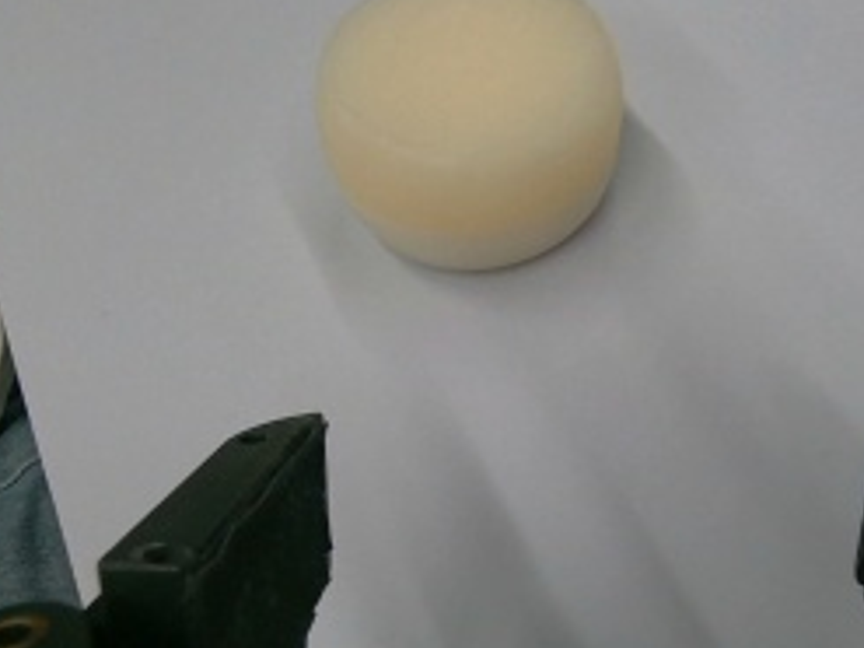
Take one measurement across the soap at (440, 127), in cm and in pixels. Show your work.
Physical span ≈ 6.1 cm
Edge pixels: (320, 127), (620, 127)
Span in pixels = 620 - 320 = 300 px
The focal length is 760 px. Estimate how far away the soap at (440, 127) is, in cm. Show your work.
Depth = focal length * physical span / span in pixels = 760 * 6.1 / 300 = 15.5 cm
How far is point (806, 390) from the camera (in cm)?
15.4
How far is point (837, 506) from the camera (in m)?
0.14
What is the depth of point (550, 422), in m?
0.15
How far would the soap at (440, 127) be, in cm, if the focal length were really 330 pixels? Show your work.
Depth = focal length * physical span / span in pixels = 330 * 6.1 / 300 = 6.7 cm
